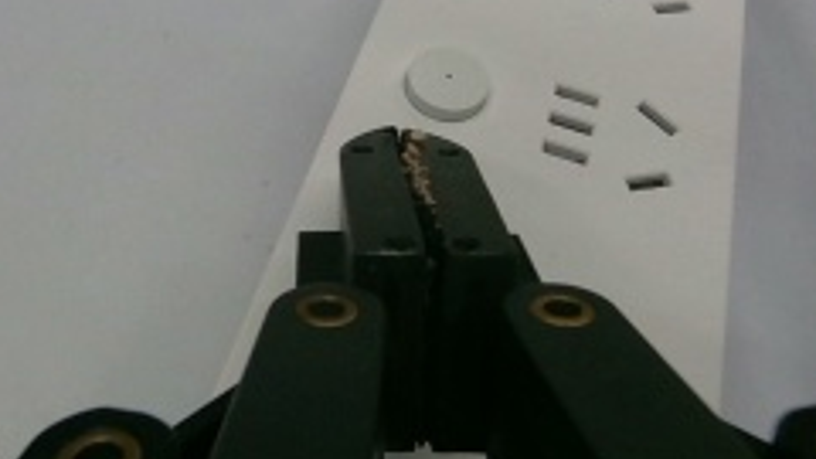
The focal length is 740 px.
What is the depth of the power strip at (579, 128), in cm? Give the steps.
Real size ≈ 7.0 cm
Opposite edges: (334, 113), (734, 138)
Size in pixels = √((734 - 334)² + (138 - 113)²) = 401 px
Depth = focal length · real size / size in pixels = 740 · 7.0 / 401 = 12.9 cm
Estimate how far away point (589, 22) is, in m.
0.14
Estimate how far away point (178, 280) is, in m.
0.14
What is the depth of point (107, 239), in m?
0.14
